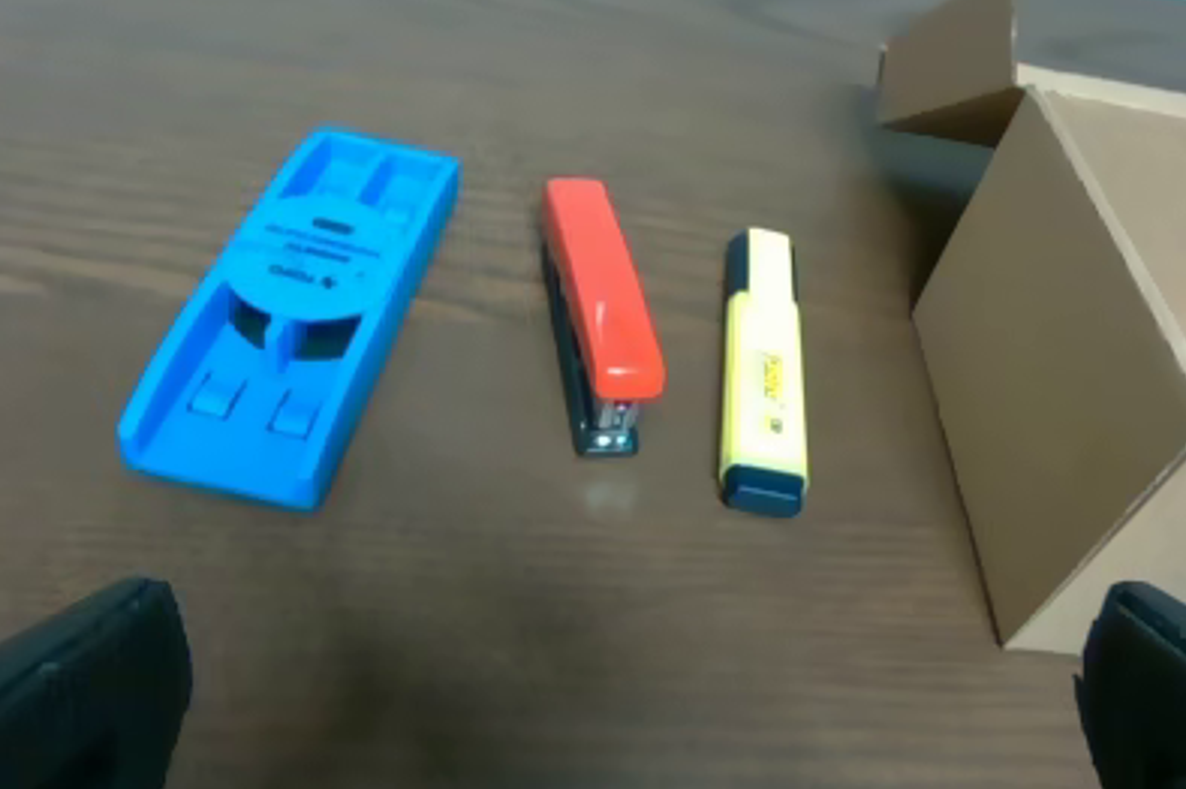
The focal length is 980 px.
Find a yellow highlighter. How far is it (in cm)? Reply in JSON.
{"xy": [763, 396], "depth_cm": 30.0}
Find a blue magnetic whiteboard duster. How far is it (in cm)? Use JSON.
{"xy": [254, 383], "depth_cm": 27.3}
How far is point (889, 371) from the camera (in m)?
0.339
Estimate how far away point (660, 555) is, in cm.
26.9
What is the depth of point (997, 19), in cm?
32.4
